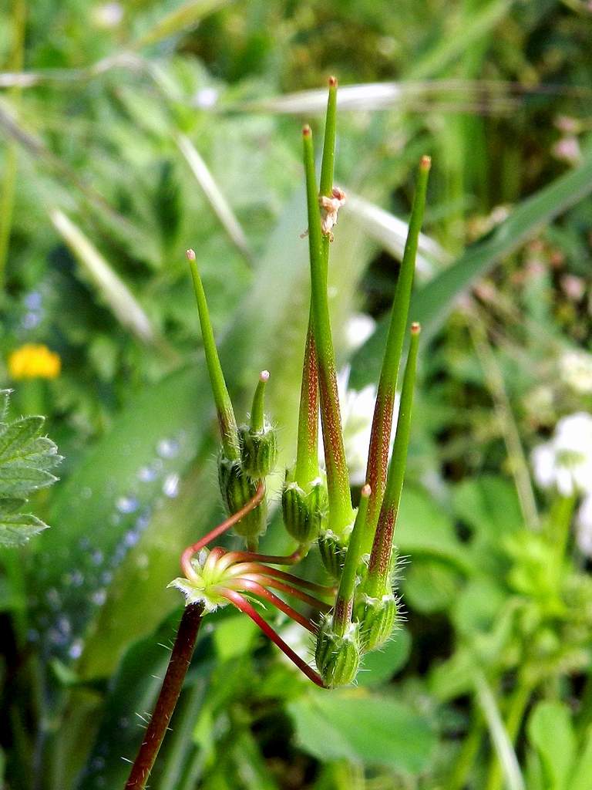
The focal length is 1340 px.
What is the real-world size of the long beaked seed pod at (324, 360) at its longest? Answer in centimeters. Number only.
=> 3.3
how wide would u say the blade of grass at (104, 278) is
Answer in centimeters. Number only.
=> 0.4
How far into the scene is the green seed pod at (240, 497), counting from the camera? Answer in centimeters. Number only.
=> 11.3
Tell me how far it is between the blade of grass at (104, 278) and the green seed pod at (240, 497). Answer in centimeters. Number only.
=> 11.6
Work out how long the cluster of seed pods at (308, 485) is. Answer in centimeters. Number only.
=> 4.7
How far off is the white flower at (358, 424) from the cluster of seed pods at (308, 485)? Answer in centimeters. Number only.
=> 4.6
